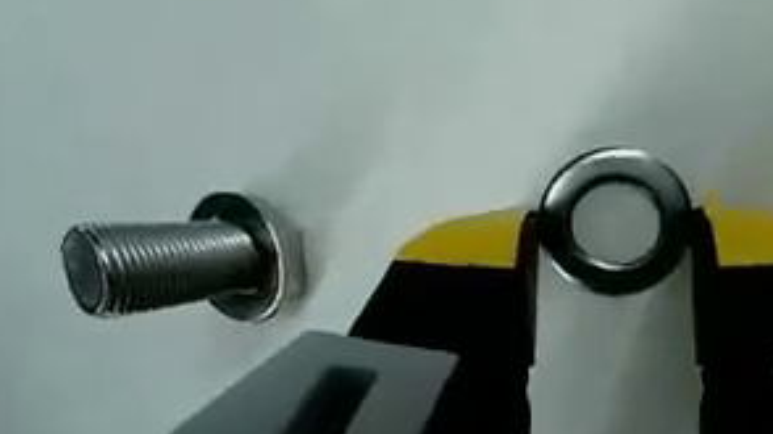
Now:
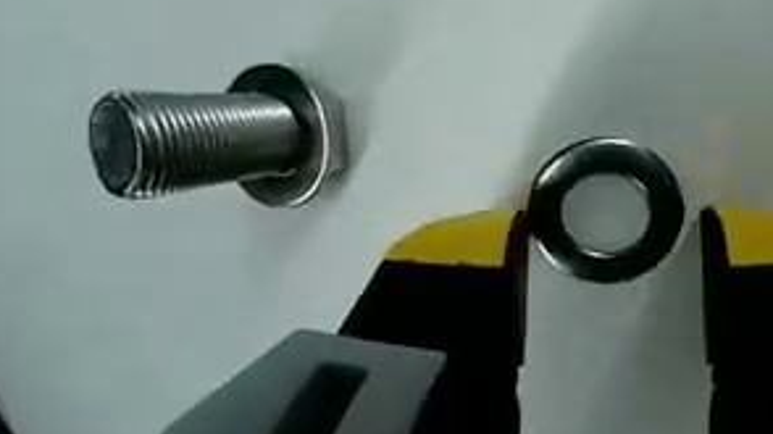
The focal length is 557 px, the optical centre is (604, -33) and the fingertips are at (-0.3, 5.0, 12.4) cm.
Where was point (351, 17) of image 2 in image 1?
[310, 147]
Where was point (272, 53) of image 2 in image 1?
[233, 183]
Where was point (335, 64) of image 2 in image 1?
[293, 193]
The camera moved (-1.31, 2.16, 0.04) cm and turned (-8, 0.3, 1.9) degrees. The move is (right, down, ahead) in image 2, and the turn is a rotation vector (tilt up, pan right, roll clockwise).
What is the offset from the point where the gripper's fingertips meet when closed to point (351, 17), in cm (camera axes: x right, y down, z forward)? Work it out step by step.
Match in image 1: (310, 147)
Lens distortion: too large to triangulate
Depth ≈ 13.4 cm
Right of the camera ≈ -6.6 cm
Down from the camera ≈ 1.3 cm
Offset = (right, down, depth) − fingertips = (-6.6, 1.3, 13.4) − (-0.3, 5.0, 12.4) = (-6.3, -3.7, 1.0) cm
Between the fingers? no
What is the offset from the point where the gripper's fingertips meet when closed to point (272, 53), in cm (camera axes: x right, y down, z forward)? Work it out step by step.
Match in image 1: (233, 183)
Lens distortion: too large to triangulate
Depth ≈ 13.2 cm
Right of the camera ≈ -9.2 cm
Down from the camera ≈ 2.4 cm
Offset = (right, down, depth) − fingertips = (-9.2, 2.4, 13.2) − (-0.3, 5.0, 12.4) = (-8.9, -2.6, 0.8) cm
Between the fingers? no
